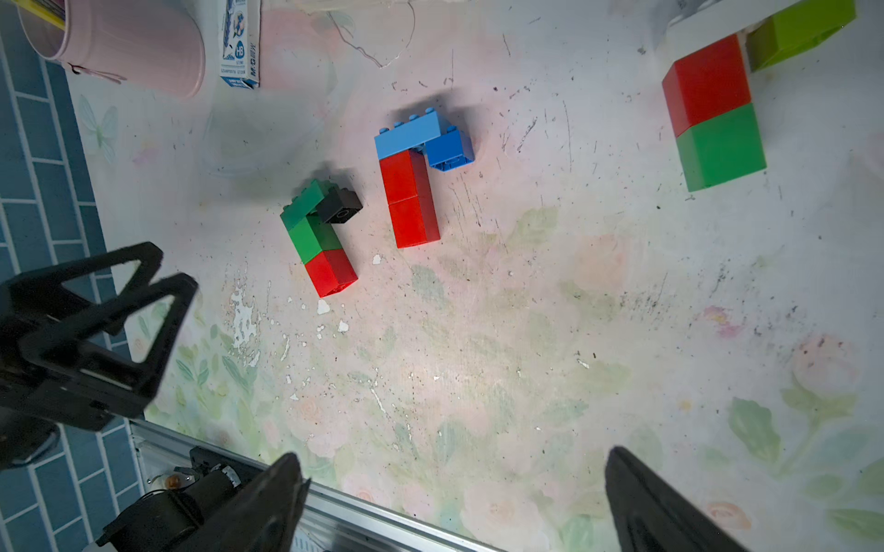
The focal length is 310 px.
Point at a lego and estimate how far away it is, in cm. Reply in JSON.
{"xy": [704, 83], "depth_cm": 19.4}
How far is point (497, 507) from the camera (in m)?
0.341
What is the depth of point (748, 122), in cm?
18.9
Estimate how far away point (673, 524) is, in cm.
6.7
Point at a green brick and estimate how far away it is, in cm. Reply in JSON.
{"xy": [719, 146], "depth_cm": 19.6}
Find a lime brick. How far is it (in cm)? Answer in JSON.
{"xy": [793, 31], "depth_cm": 17.5}
